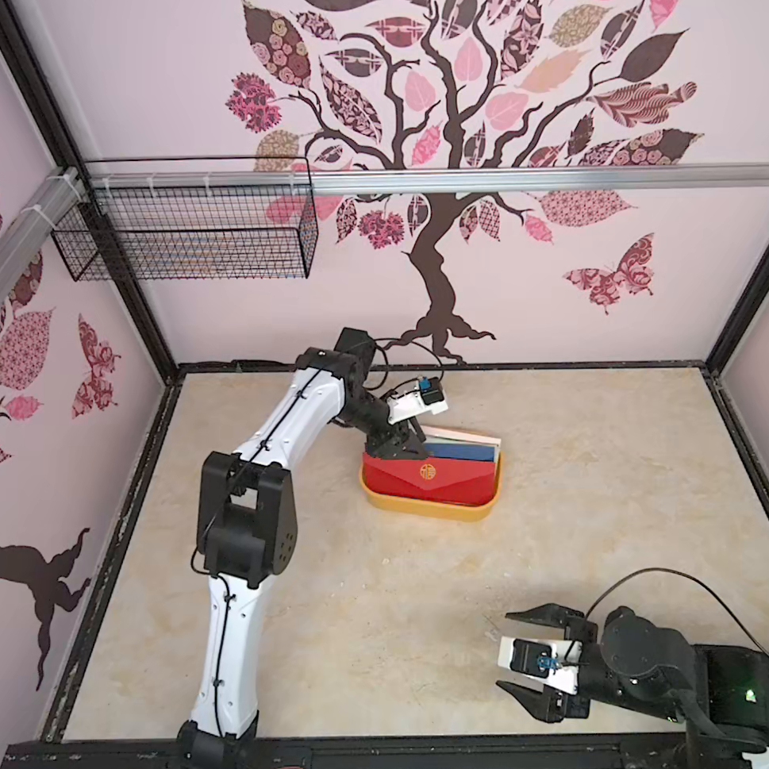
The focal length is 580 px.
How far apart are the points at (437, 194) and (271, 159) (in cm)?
28.4
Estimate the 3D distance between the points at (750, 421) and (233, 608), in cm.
104.7
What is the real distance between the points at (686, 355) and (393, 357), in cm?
64.4
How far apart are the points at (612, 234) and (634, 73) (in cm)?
27.2
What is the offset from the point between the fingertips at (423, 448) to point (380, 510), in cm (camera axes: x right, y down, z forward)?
-7.4, 11.0, 4.9
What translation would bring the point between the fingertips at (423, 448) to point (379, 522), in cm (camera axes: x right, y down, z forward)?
-7.5, 13.1, 5.1
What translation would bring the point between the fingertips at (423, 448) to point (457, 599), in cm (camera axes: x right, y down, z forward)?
5.4, 23.8, -3.5
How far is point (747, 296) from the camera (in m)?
1.115
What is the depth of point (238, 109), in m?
0.899
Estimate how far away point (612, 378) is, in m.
1.209
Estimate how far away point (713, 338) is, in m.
1.236
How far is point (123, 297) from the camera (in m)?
1.084
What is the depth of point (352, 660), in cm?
85.5
